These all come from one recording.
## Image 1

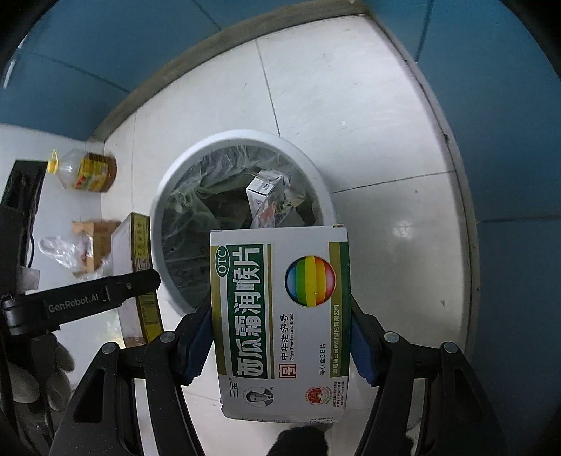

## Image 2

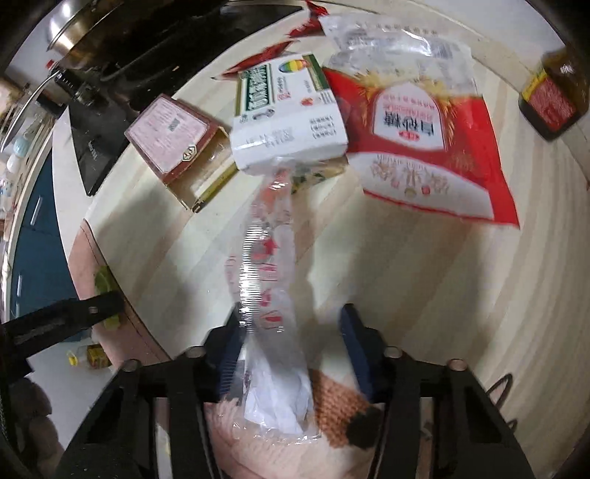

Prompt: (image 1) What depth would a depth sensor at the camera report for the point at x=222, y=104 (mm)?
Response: 506

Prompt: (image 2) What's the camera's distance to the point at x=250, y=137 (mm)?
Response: 113

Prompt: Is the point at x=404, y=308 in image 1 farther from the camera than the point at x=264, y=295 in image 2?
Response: Yes

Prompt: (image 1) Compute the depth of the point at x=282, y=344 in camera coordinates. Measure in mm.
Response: 90

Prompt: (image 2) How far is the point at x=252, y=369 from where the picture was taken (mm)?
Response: 105

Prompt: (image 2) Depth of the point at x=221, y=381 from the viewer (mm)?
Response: 65

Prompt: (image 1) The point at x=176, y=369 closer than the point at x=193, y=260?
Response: Yes

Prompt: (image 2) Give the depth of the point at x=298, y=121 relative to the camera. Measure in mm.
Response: 108

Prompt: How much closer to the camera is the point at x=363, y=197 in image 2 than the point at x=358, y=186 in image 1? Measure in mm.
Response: 278

